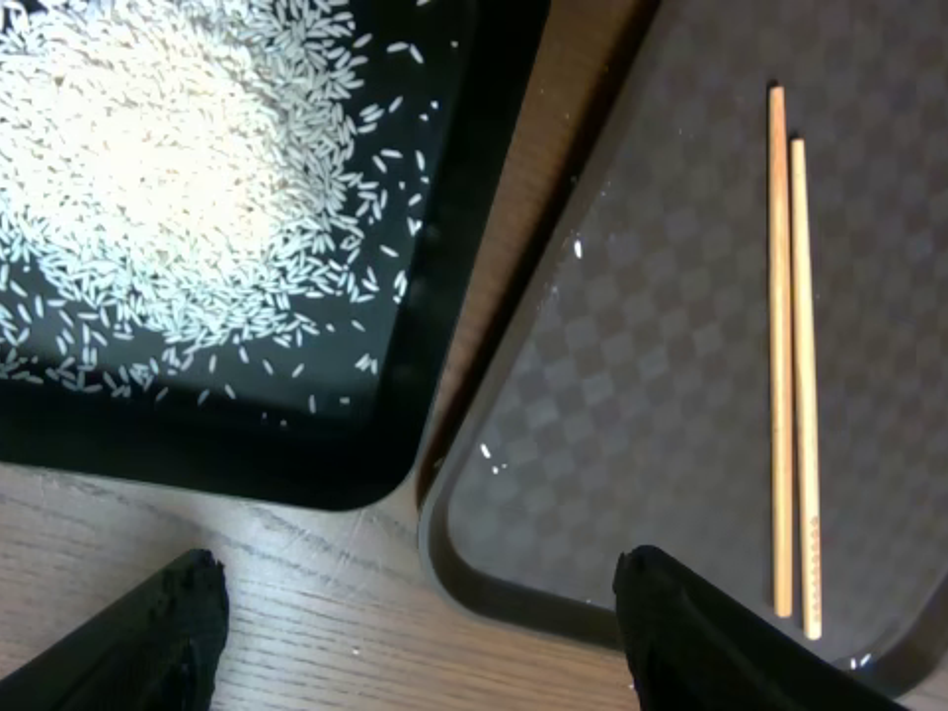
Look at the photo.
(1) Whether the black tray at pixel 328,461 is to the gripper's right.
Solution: no
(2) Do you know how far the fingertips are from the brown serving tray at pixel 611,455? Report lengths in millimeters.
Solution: approx. 191 millimeters
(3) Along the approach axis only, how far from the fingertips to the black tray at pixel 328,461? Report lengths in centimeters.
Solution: approx. 12 centimeters
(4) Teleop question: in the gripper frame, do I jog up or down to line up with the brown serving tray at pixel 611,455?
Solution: down
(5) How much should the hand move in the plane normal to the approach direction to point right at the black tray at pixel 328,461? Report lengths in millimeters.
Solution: left: 31 millimeters / down: 65 millimeters
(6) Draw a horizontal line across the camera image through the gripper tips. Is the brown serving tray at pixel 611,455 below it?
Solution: no
